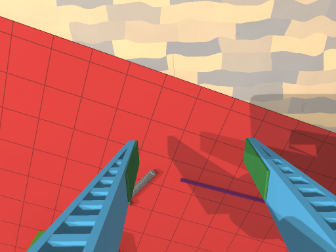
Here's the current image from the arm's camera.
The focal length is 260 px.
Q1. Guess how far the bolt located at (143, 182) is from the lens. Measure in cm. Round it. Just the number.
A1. 21

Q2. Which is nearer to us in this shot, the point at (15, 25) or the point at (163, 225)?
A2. point at (15, 25)

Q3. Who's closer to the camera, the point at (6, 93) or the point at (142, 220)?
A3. point at (6, 93)

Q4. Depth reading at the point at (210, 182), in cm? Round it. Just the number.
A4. 22

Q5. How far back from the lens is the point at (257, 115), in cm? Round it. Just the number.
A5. 20

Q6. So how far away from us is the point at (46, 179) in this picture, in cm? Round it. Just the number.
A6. 22

